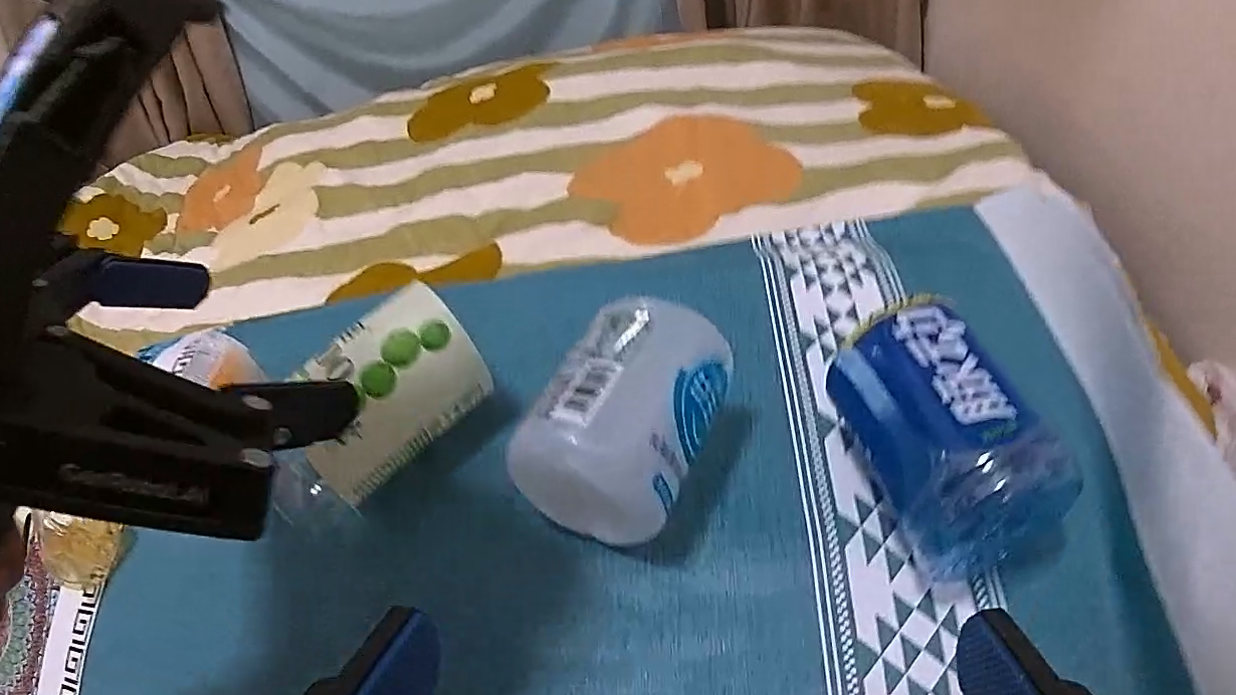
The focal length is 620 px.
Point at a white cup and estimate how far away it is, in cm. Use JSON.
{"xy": [622, 419], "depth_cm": 19.4}
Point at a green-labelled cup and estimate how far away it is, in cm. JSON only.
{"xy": [411, 379], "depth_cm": 22.5}
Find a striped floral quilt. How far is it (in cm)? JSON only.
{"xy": [692, 178], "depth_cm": 70.7}
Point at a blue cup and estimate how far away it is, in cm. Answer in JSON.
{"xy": [954, 429], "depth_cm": 18.0}
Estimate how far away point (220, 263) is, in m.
0.749
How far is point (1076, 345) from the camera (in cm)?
25.5
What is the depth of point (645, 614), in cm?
21.5
